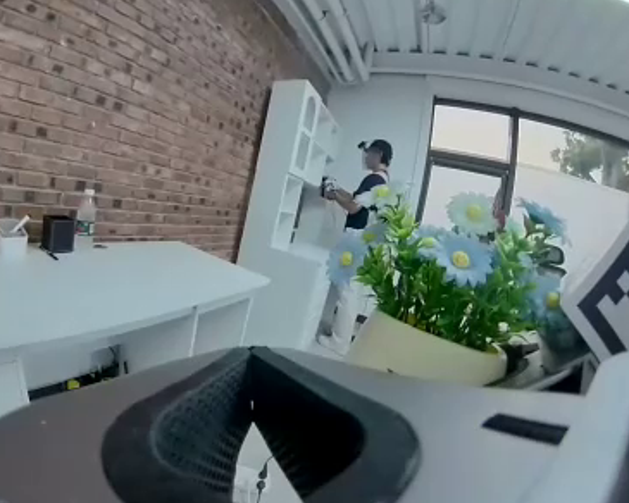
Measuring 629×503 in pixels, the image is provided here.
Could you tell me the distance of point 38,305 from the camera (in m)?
0.361

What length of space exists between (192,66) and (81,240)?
991mm

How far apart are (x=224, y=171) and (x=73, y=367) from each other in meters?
1.281

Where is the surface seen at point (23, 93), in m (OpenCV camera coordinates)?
(-0.898, -0.488, 0.395)

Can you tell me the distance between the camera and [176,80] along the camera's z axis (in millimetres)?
940

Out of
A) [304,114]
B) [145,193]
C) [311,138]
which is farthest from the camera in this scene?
[311,138]

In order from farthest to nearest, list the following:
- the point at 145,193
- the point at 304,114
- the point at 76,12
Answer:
the point at 304,114
the point at 145,193
the point at 76,12

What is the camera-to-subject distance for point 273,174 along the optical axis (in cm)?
161.5

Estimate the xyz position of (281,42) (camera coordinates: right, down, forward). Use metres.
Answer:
(-0.164, -1.574, 1.597)

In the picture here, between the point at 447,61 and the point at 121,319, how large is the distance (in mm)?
3182

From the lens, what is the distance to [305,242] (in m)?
2.298

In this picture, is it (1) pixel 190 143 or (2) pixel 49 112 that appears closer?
(2) pixel 49 112

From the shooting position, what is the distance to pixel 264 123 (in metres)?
1.695

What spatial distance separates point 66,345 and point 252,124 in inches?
63.97

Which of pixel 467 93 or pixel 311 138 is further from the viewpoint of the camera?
pixel 467 93

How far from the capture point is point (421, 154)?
8.086ft

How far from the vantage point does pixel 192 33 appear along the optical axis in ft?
2.996

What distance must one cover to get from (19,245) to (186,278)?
55.7 centimetres

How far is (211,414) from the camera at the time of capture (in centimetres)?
7.8

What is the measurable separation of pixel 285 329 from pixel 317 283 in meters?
0.381

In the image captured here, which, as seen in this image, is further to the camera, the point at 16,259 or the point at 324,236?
the point at 324,236

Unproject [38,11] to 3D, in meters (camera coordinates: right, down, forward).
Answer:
(-0.840, -0.775, 0.308)

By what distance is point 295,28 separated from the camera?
1702 millimetres
